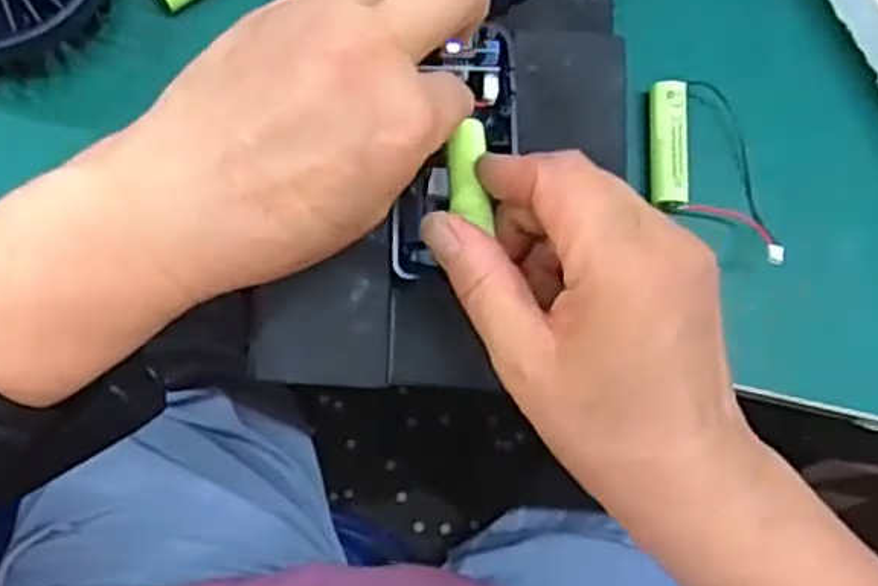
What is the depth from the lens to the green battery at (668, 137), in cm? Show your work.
Opposite edges: (667, 80), (667, 208)
Actual span parallel to the image plane ≈ 5.1 cm
Apparent span = 208 - 80 = 128 px
Focal length ≈ 880 px
Distance = focal length · actual span / apparent span = 880 · 5.1 / 128 = 35.1 cm
